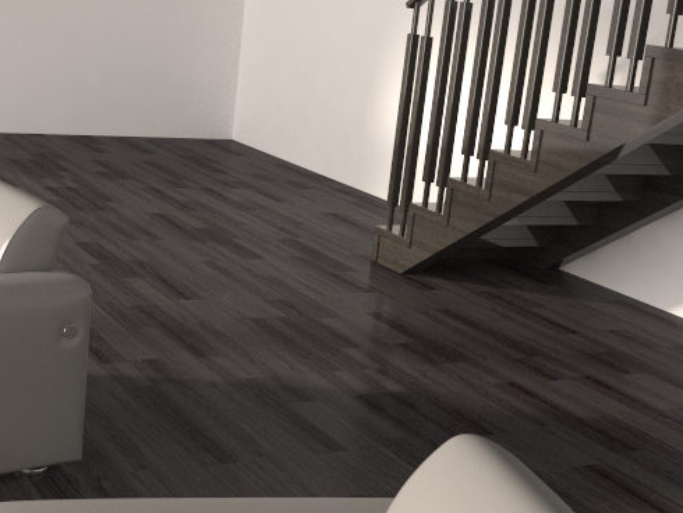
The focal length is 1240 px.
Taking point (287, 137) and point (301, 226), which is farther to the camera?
point (287, 137)

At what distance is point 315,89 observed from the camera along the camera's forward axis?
28.5 feet

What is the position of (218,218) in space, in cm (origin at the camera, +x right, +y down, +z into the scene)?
(-68, -21, 680)

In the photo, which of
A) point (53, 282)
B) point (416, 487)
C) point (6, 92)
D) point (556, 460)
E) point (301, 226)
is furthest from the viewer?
point (6, 92)

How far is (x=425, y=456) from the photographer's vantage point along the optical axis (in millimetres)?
3718

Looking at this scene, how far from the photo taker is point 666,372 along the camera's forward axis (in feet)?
16.0

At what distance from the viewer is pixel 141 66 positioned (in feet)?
30.5

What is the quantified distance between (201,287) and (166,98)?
4422mm

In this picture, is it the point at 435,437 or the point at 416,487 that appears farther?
the point at 435,437

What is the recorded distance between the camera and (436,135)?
5.76 m

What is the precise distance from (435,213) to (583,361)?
1.16 m

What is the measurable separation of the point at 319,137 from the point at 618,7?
4115mm

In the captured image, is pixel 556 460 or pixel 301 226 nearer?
pixel 556 460

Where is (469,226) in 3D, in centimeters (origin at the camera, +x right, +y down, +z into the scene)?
(57, -13, 552)

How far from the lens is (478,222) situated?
5.46 meters

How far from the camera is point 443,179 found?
224 inches

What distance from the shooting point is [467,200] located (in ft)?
18.1

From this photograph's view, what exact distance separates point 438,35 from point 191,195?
68.8 inches

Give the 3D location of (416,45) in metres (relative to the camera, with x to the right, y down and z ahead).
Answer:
(0.35, -1.00, 5.91)

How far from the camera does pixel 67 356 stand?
10.5ft

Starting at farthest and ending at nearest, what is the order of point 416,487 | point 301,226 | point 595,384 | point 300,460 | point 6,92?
1. point 6,92
2. point 301,226
3. point 595,384
4. point 300,460
5. point 416,487

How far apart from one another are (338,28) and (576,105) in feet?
12.2

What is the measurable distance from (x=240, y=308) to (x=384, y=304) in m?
0.68
